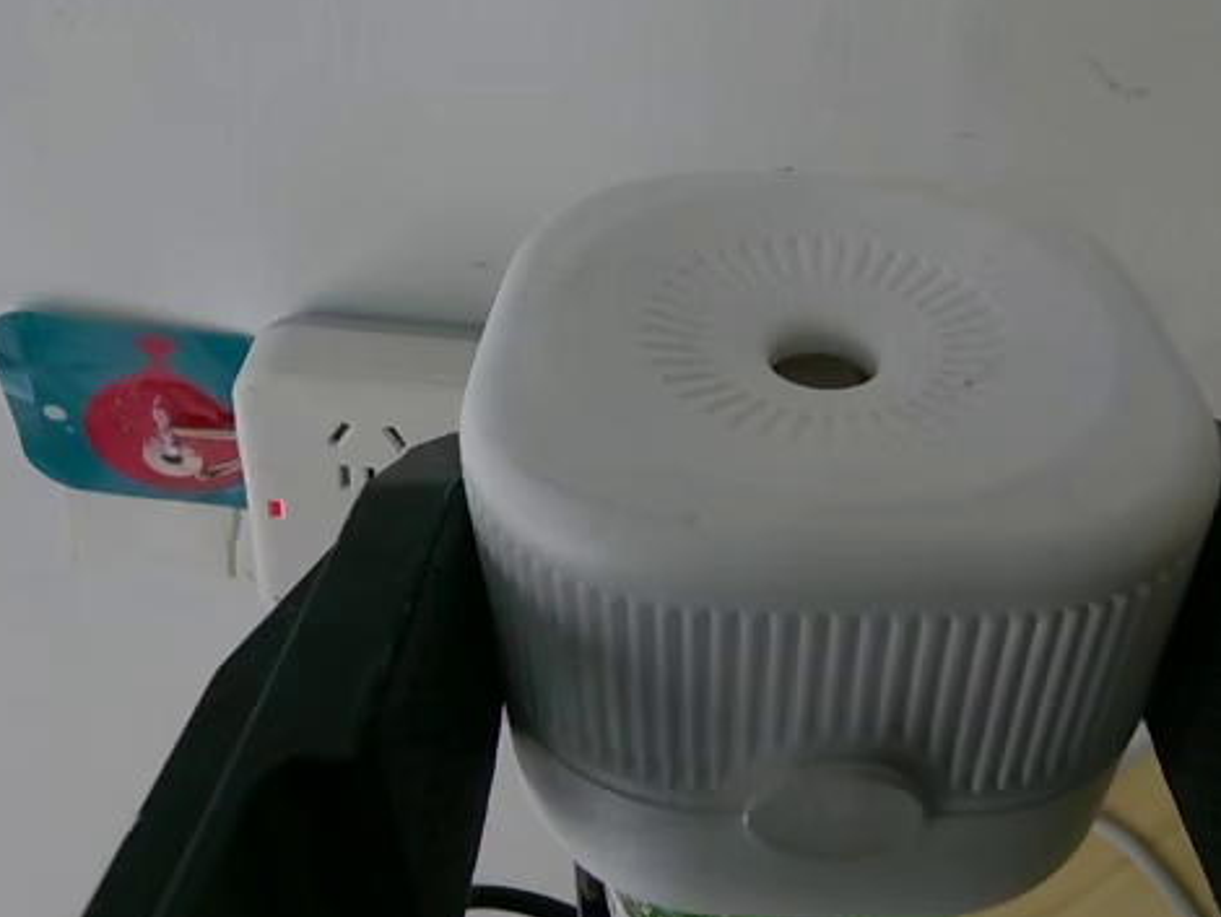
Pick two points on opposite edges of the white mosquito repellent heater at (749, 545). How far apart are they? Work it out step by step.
True span ~ 4.9 cm
Edges: (481, 545), (1196, 545)
Apparent span = 1196 - 481 = 715 px
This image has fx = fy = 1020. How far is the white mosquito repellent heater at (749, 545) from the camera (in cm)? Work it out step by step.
Depth = focal length * true span / apparent span = 1020 * 4.9 / 715 = 7.0 cm
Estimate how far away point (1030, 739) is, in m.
0.07
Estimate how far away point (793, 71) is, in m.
0.23
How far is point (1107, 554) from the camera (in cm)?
6.5
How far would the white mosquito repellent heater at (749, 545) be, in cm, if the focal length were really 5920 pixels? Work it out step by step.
Depth = focal length * true span / apparent span = 5920 * 4.9 / 715 = 40.6 cm
